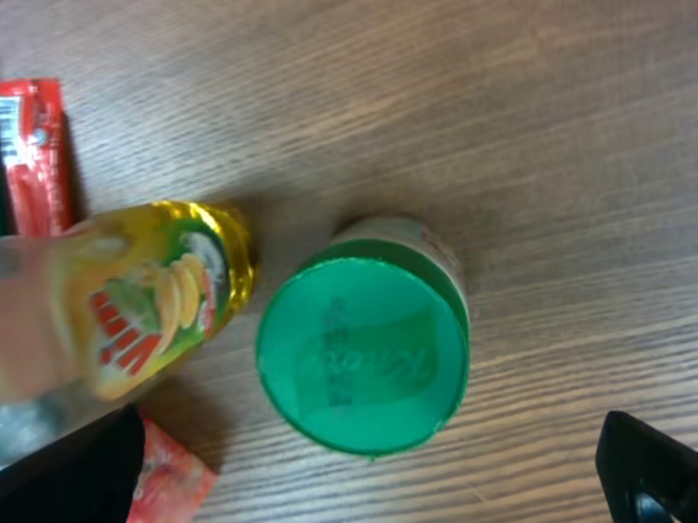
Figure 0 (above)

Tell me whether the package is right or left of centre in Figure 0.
left

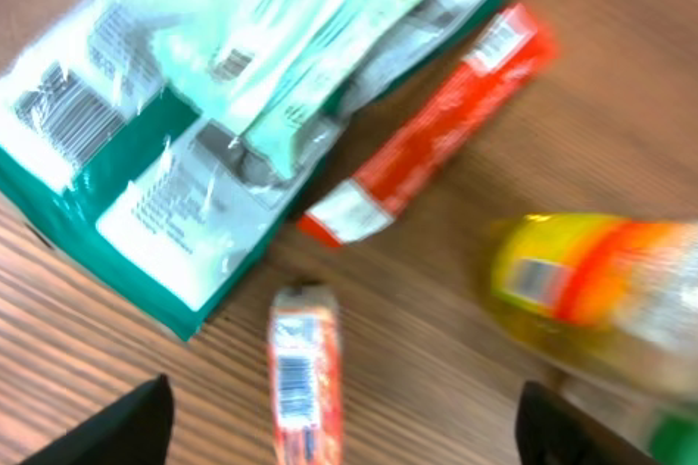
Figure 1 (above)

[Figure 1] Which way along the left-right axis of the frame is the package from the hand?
right

